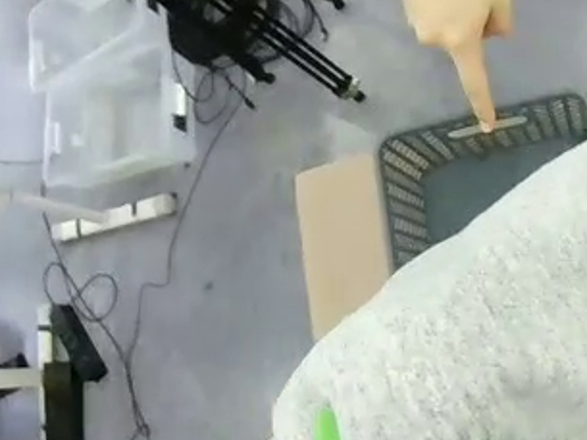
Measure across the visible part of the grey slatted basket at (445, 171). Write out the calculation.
Actual size ≈ 21.8 cm
Edge pixels: (385, 208), (572, 93)
Size in pixels = √((572 - 385)² + (208 - 93)²) = 220 px
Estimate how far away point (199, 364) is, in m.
1.953
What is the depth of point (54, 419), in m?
2.087
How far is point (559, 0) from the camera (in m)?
1.637
